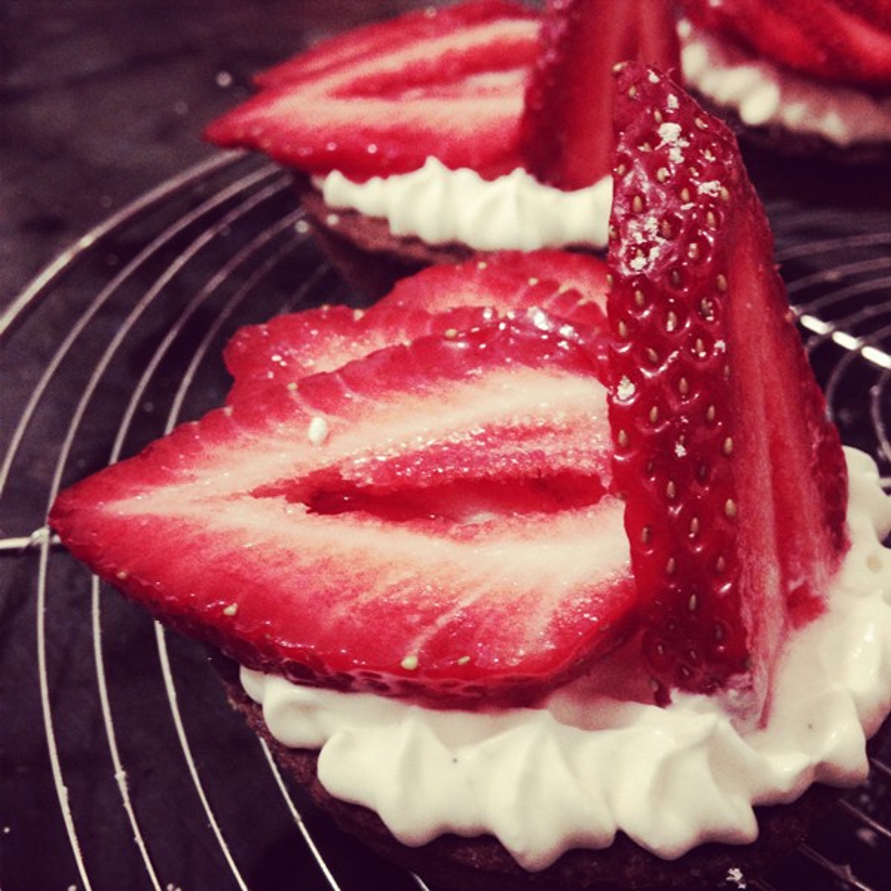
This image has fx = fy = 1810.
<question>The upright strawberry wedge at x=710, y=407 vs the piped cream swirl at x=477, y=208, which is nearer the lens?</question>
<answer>The upright strawberry wedge</answer>
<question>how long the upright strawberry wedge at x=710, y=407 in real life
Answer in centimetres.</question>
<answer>Approximately 4.2cm</answer>
